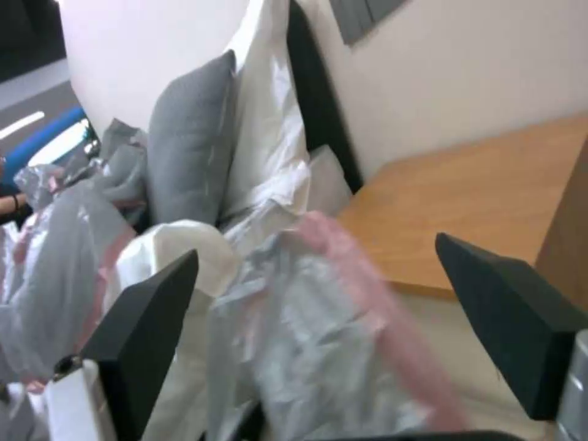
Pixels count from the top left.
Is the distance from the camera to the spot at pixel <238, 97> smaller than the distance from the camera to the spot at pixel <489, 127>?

no

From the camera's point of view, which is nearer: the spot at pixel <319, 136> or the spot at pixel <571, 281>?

That would be the spot at pixel <571, 281>.

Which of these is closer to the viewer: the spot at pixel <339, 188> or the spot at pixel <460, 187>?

Should be the spot at pixel <460, 187>.

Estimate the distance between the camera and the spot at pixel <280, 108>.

Approximately 29.1 inches.

